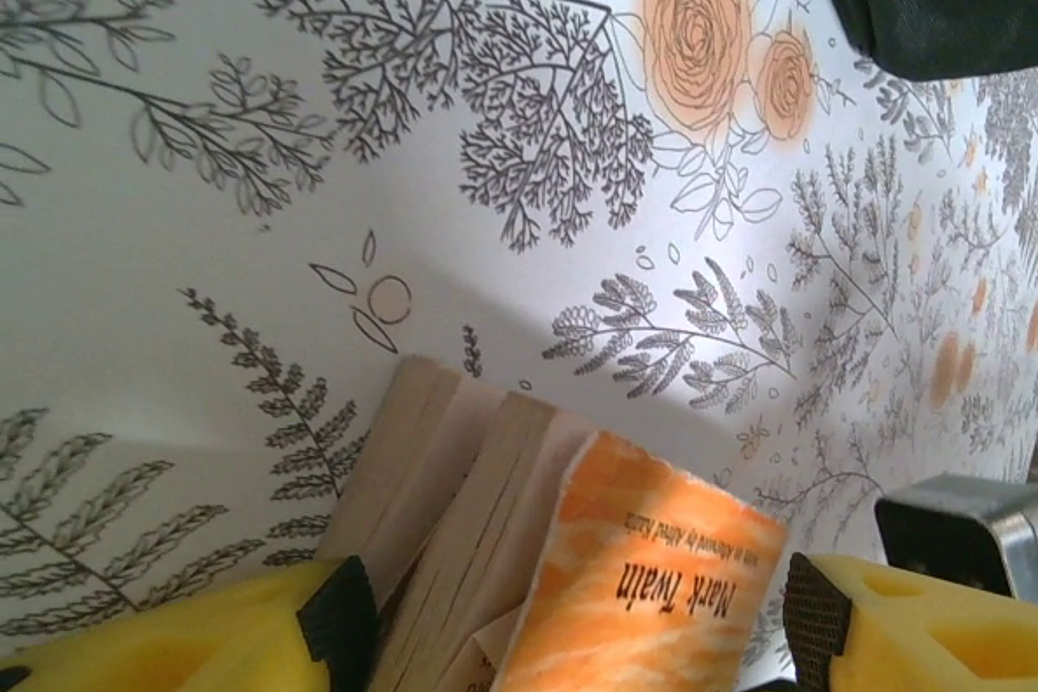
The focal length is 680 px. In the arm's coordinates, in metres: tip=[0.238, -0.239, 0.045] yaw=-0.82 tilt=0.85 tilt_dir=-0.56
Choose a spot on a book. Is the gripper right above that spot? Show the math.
Book: at (584, 595)
Going straight down, the gripper lands at: (578, 587)
Offset right in the picture ≈ -0.004 m
Offset up in the picture ≈ 0.004 m
Picture right, in the arm's axes = (cos(yaw), sin(yaw)) = (cos(-0.82), sin(-0.82)) = (0.682, -0.731)
Picture up, in the arm's axes = (-sin(yaw), cos(yaw)) = (0.731, 0.682)
Move = offset right · picture right + offset up · picture up = -0.004 · (0.682, -0.731) + 0.004 · (0.731, 0.682) = (0.000, 0.006) m
Goal = tip + move = (0.238, -0.239) + (0.000, 0.006) = (0.238, -0.233) m
Length of the move = √(0.000² + 0.006²) = 0.006 m
Lined up (within 0.02 m)? 0.006 < 0.02, so yes
